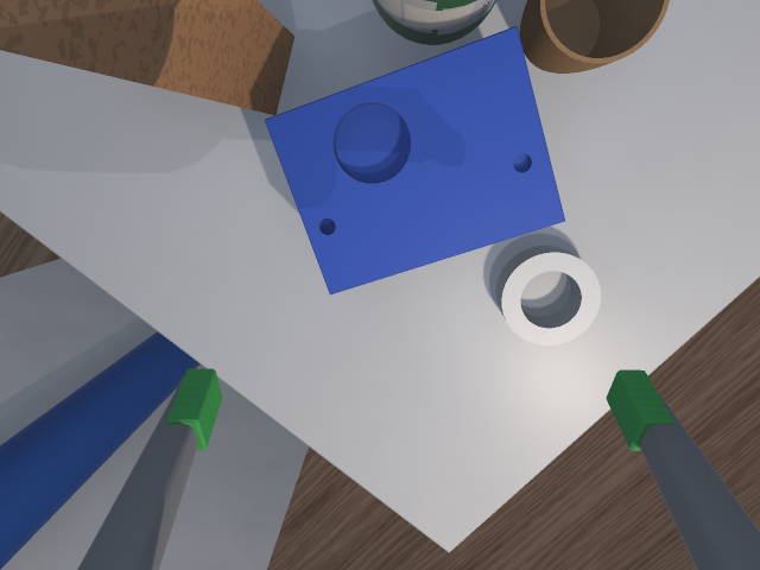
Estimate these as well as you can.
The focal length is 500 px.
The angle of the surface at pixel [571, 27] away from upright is 90°.
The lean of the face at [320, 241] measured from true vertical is 90°.
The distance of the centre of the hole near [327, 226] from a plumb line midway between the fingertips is 4.2 centimeters.
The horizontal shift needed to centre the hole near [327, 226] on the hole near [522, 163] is 8.6 centimeters.
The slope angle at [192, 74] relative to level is 90°.
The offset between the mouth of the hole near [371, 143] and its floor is 0.8 centimeters.
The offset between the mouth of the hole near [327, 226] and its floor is 0.8 centimeters.
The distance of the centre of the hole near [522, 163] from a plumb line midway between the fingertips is 6.3 centimeters.
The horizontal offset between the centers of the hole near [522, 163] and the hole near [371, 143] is 6.2 centimeters.
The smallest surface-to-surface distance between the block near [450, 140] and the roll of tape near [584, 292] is 2.4 centimeters.
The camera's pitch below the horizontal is 74°.
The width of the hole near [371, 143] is 3.2 centimeters.
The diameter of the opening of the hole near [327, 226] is 0.7 centimeters.
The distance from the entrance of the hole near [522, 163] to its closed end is 0.4 centimeters.
